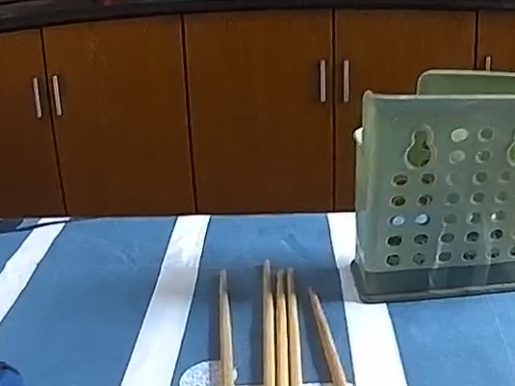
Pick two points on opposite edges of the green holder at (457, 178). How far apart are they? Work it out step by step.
Actual span ≈ 15.4 cm
Edge pixels: (458, 296), (461, 72)
Apparent span = sqrt((461 - 458)^2 + (296 - 72)^2) = 224 px
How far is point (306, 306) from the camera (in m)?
0.386
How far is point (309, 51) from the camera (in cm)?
143.4
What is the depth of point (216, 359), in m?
0.336
